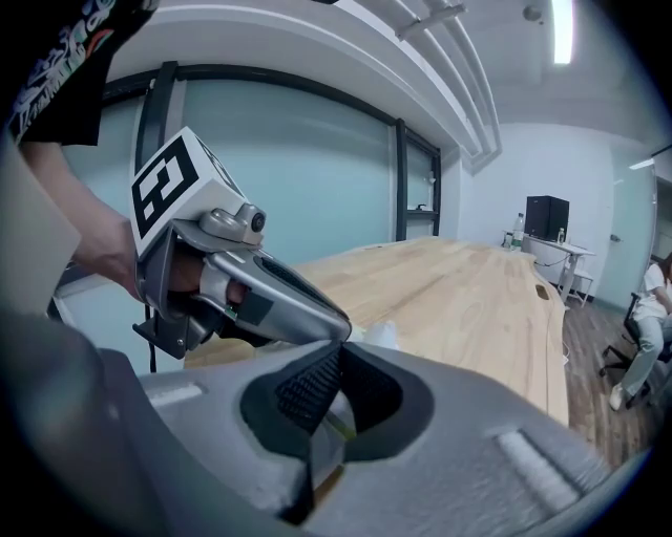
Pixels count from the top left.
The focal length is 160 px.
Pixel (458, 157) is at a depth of 151.1 cm.
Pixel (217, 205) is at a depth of 8.9 cm.
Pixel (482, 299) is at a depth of 27.6 cm.
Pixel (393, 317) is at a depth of 25.9 cm.
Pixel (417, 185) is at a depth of 163.0 cm.
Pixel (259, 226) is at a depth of 13.2 cm.
